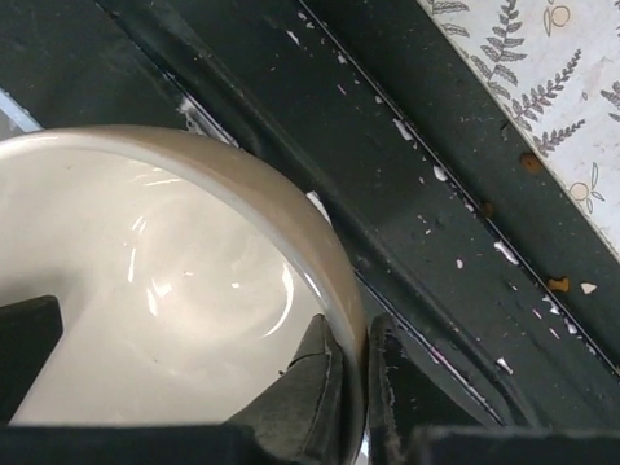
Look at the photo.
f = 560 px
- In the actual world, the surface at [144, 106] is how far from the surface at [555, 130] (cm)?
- around 17.6 cm
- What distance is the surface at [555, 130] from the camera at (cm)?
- around 22.9 cm
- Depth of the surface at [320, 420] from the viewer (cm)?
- around 7.9 cm
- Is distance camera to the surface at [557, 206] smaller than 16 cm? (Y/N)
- N
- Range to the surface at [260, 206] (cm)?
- around 11.2 cm
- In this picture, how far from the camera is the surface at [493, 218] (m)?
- around 0.252 m
